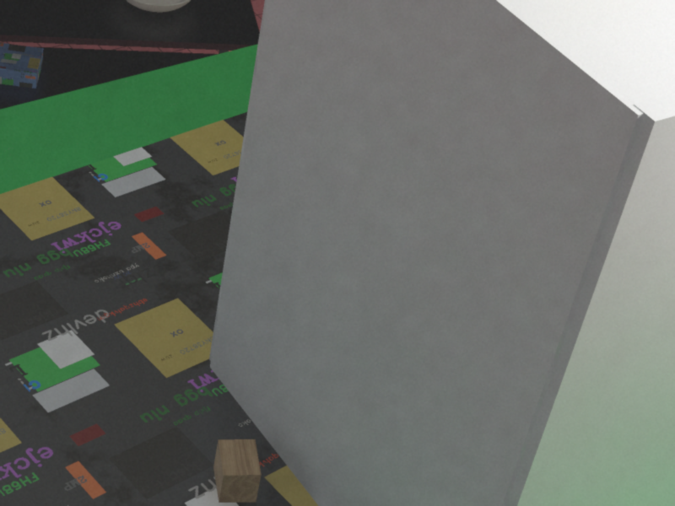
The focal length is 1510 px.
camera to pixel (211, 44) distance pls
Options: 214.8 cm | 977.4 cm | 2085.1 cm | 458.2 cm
214.8 cm
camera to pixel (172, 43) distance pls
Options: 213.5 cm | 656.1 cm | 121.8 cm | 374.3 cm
213.5 cm
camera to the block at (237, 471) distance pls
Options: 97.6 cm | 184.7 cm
97.6 cm
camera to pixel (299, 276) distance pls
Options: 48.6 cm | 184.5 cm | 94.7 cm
94.7 cm
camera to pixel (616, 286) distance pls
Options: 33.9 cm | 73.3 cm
73.3 cm
